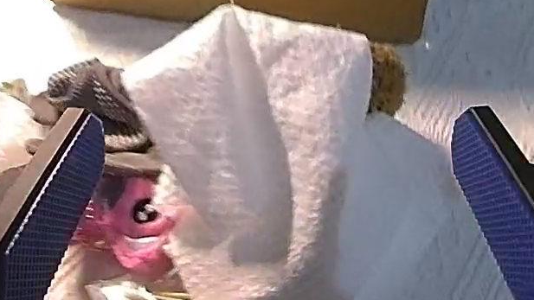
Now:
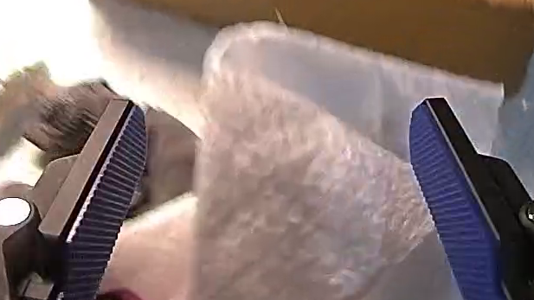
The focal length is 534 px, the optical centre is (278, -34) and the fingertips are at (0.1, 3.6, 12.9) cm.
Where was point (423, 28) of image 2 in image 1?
[342, 3]
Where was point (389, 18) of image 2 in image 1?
out of view
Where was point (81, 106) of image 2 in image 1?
[82, 75]
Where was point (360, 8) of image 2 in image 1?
out of view
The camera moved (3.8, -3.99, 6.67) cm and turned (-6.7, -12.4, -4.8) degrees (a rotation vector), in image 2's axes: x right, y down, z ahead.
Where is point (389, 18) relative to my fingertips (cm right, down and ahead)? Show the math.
In image 1: out of view, so can't triangulate
Depth ≈ 20.6 cm
Right of the camera = (x - centre x) * depth / focal length = (389 - 278) * 20.6 / 534 = 4.3 cm
Down from the camera = (y - centre y) * depth / focal length = (18 - (-34)) * 20.6 / 534 = 2.0 cm
From the fingertips = (right, down, depth) - fingertips = (4.3, 2.0, 20.6) - (0.1, 3.6, 12.9) = (4.2, -1.6, 7.7) cm
Would closing now pinch that exact spot? no
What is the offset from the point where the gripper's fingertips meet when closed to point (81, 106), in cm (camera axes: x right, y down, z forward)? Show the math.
In image 1: (82, 75)
Lens distortion: large, but it has little effect on this depth
Corrected for the turn = (82, 75) rotated by (6.7, 12.4, 4.8) degrees = (202, -4)
Parallax in x = 202 - 81 = 121 px
Pixels from centre = 202 - 278 = -76 px
Depth = (focal length * move right - pixels from centre * move ahead) / parallax = (534 * 3.8 - (-76) * 6.67) / 121 = (2029.2 - (-506.92)) / 121 = 2536.12 / 121 = 21.0 cm
Right of the camera ≈ -8.3 cm
Down from the camera ≈ 6.0 cm
From the fingertips = (right, down, depth) - fingertips = (-8.3, 6.0, 21.0) - (0.1, 3.6, 12.9) = (-8.4, 2.4, 8.1) cm
Would closing now pinch that exact spot? no
